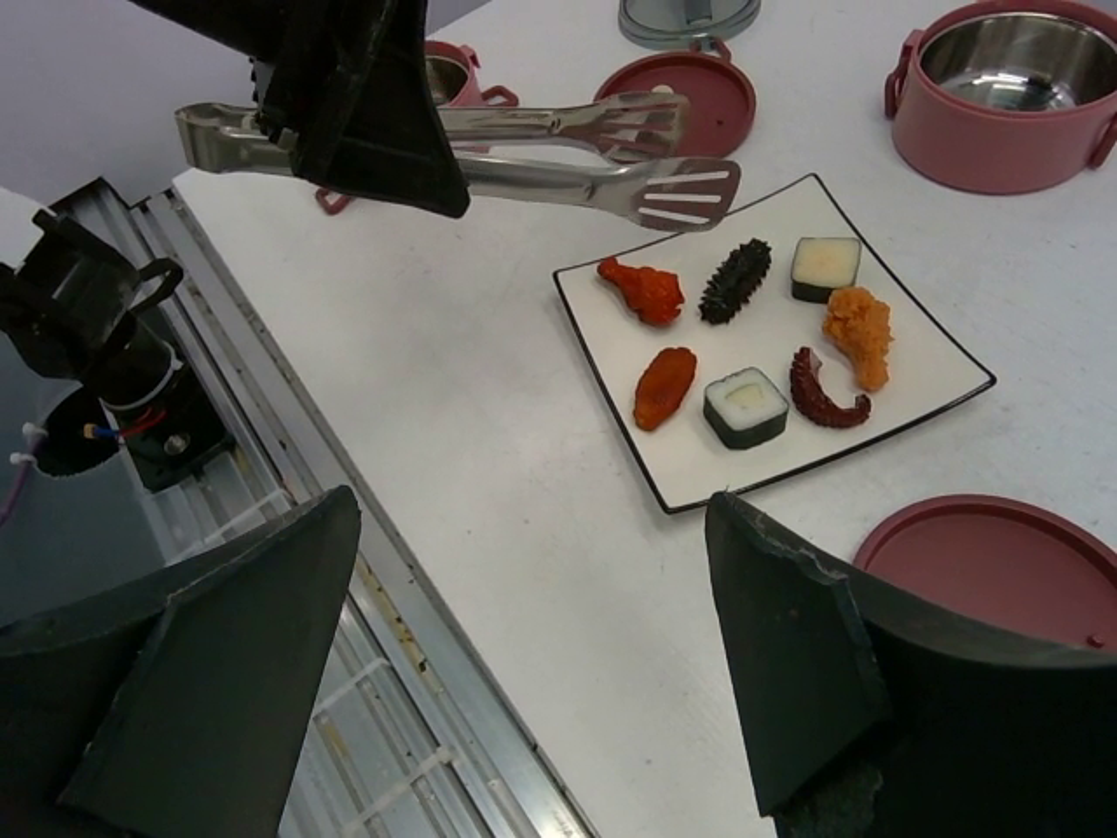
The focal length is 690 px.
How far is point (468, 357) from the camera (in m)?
0.51
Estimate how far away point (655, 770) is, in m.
0.35
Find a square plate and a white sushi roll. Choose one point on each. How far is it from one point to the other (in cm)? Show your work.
Square plate: pixel (685, 461), depth ≈ 42.1 cm
White sushi roll: pixel (746, 409), depth ≈ 41.0 cm
Difference across the image ≈ 4.7 cm
Depth difference = 42.1 - 41.0 = 1.1 cm
Distance = √(difference across the image² + depth difference²) = √(4.7² + 1.1²) = 4.8 cm
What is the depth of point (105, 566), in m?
0.47
